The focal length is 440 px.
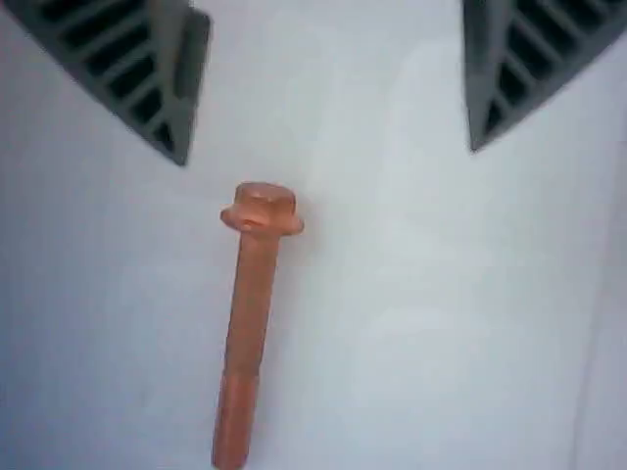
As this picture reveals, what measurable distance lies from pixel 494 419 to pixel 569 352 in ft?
0.17

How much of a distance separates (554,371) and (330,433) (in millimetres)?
116

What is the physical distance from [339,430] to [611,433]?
136 mm

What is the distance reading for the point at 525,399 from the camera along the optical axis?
0.729 ft

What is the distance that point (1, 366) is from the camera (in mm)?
216

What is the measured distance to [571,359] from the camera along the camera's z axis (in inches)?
8.84

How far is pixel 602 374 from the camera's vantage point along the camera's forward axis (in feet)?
0.73

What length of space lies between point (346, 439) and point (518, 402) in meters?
0.09

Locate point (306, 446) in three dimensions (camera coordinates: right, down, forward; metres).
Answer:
(-0.003, 0.102, 0.215)

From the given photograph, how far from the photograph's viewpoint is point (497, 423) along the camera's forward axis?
22.0 cm

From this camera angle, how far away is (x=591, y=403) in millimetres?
222

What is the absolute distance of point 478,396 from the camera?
0.727ft

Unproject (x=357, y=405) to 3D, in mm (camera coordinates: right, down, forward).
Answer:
(22, 85, 219)

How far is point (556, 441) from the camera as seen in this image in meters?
0.22
